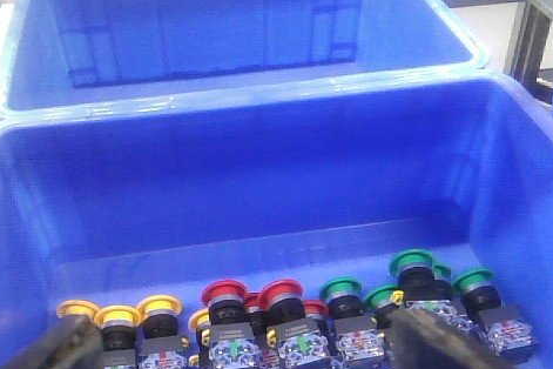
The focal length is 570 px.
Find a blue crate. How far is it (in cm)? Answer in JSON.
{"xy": [146, 31], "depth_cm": 73.3}
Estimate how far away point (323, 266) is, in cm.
54.0
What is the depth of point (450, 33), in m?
0.556
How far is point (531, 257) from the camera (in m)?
0.457
